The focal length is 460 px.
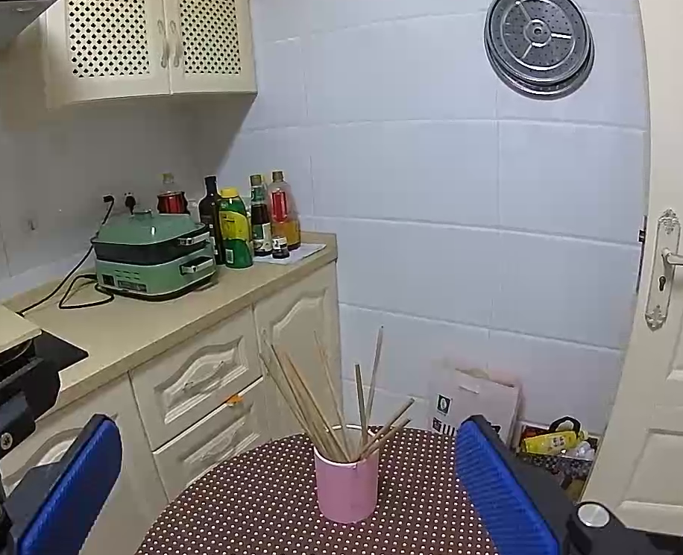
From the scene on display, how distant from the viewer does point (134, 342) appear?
2.864 ft

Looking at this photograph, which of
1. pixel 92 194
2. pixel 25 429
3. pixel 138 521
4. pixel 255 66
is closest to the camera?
pixel 25 429

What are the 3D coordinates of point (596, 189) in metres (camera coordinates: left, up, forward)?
(-0.649, 0.223, 1.024)

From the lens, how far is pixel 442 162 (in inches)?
47.66

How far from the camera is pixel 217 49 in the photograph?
4.101 feet

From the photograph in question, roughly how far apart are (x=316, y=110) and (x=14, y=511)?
4.601ft

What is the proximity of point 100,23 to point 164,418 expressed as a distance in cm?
96.8

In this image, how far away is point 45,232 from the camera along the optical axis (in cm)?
113.3

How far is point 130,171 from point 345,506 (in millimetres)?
1263

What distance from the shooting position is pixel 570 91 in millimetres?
977

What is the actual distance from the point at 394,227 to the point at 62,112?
0.98 meters

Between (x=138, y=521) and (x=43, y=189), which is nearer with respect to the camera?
(x=138, y=521)

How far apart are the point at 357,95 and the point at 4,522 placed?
134.4 cm

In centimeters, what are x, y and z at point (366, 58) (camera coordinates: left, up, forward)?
(-8.5, 62.5, 121.5)

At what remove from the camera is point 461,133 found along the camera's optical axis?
1159mm

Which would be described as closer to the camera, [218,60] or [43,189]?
[43,189]

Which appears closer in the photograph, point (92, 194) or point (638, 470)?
point (638, 470)

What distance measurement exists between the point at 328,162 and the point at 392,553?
1140 mm

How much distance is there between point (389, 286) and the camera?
141.0 centimetres

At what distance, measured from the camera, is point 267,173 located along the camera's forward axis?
1.51m

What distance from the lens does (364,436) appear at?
556 mm

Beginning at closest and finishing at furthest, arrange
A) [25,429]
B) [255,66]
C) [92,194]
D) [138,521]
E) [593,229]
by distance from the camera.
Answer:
[25,429], [138,521], [593,229], [92,194], [255,66]

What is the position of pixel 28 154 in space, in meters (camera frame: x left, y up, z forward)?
(0.868, 0.363, 1.046)
